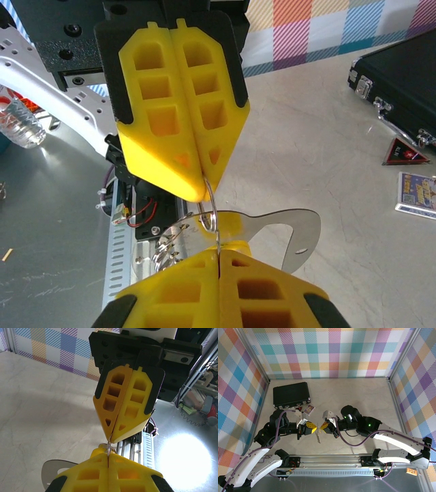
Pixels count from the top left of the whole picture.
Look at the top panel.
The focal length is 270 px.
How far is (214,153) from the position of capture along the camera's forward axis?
0.319 ft

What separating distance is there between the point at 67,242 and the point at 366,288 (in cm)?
45.3

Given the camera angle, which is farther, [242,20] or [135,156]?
[242,20]

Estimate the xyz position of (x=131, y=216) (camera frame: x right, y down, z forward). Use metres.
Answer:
(-0.138, 0.085, 0.440)

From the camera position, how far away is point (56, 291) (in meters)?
0.397

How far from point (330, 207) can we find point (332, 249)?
65 millimetres

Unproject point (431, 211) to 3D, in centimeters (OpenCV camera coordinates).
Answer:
(29.4, 6.4, 35.9)

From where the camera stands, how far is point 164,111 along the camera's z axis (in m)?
0.093

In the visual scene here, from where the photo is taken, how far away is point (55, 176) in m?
0.545

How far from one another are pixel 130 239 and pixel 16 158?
0.377m

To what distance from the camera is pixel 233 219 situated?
116mm

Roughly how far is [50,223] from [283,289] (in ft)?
1.700

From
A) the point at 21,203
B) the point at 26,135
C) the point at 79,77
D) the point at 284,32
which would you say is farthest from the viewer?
the point at 284,32

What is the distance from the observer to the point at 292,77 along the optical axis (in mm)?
610

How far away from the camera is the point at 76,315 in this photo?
14.64 inches

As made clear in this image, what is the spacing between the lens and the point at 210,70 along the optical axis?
9.9cm

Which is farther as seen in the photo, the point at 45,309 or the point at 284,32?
the point at 284,32
